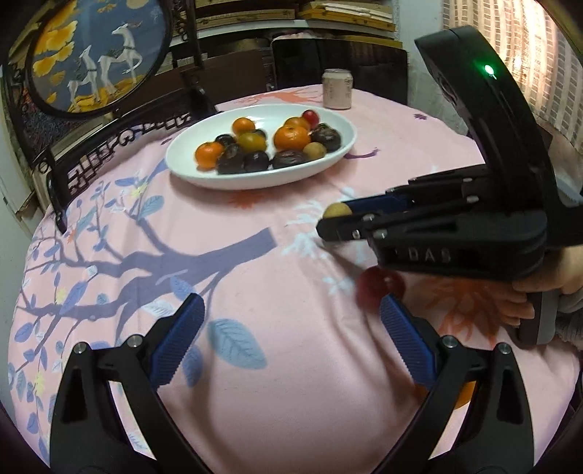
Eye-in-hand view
[request] I want to know how far the spot at column 124, row 230 is from the camera.
[reply] Around 201 mm.
[request] Checking: how far is the spot at column 329, row 383 from my camera right now?
[reply] Around 107 mm.
[request] Depth to the spot at column 124, row 140, please.
[reply] Around 318 mm.
[request] Please estimate how far the spot at column 329, row 383 lies from the spot at column 124, row 140.
[reply] Around 485 mm.
[request] What's the distance to the spot at column 181, row 387 from the camera position?
[reply] Around 104 mm.
